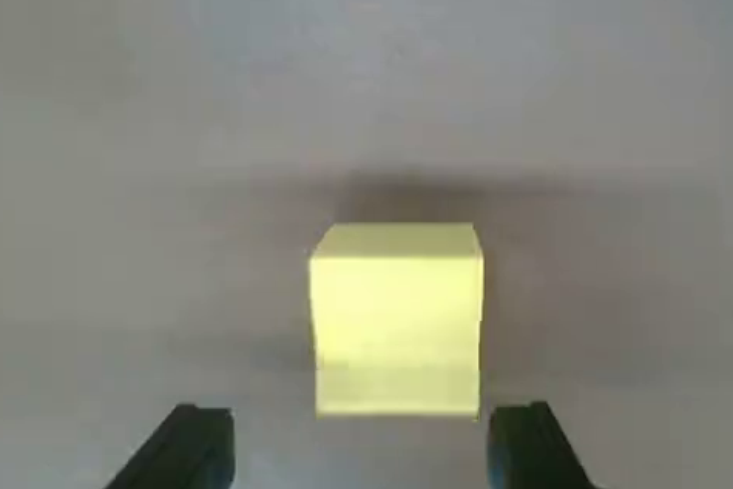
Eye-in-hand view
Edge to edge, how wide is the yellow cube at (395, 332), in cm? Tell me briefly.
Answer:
The yellow cube at (395, 332) is approximately 6.0 centimeters in width.
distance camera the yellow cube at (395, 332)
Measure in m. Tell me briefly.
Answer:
Relative to the camera, the yellow cube at (395, 332) sits at a depth of 0.211 meters.
